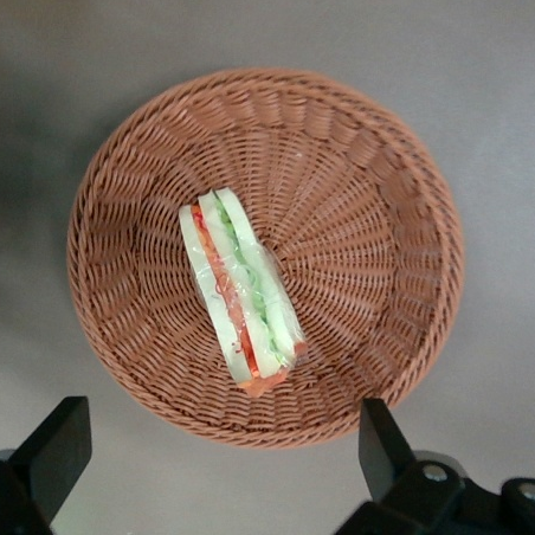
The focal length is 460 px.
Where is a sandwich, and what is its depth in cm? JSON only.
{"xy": [240, 290], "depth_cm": 30.6}
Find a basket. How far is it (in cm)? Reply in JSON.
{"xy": [378, 180], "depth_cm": 35.1}
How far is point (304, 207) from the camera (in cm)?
36.3
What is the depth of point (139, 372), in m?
0.378
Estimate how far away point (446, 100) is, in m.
0.349
